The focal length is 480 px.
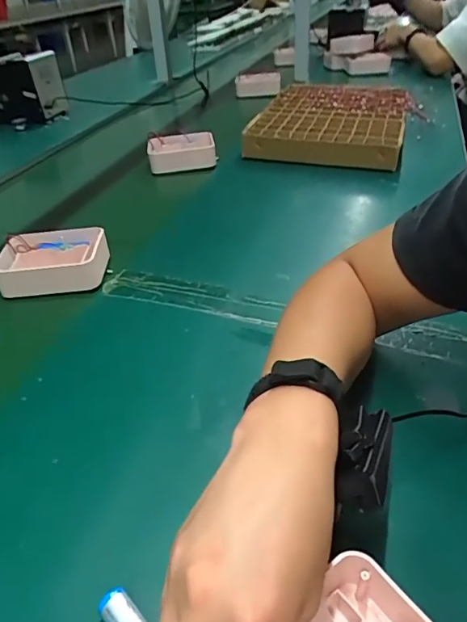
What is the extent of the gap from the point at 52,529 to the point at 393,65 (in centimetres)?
153.2

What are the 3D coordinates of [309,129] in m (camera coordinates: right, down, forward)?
(0.144, -0.343, 0.898)

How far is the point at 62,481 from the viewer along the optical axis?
0.381 meters

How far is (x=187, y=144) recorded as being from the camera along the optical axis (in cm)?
89.7

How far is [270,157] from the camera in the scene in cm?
88.3

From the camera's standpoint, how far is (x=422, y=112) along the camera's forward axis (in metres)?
0.975

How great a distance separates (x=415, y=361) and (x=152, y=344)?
265 mm

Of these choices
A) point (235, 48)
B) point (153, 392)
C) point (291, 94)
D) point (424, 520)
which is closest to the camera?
point (424, 520)

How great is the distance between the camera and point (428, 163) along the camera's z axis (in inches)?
39.58

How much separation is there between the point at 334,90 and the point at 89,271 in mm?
789

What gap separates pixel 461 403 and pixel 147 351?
29.8 cm

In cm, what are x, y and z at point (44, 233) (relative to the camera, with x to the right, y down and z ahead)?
(-25.2, -10.3, 63.3)

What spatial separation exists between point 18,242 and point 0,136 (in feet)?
2.346

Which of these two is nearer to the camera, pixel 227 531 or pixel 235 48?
pixel 227 531

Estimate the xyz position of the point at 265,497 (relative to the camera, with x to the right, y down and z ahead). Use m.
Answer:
(0.016, 0.091, 0.232)

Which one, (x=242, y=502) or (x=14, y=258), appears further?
(x=14, y=258)

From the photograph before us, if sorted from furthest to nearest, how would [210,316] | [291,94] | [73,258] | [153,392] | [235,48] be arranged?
[235,48] → [291,94] → [73,258] → [210,316] → [153,392]

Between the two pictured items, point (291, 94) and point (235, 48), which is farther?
point (235, 48)

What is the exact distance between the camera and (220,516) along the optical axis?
0.231 m

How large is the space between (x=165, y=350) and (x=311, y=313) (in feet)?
0.575

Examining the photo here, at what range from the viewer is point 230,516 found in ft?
0.750

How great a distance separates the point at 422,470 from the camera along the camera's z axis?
372 millimetres

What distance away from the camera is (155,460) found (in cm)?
40.1
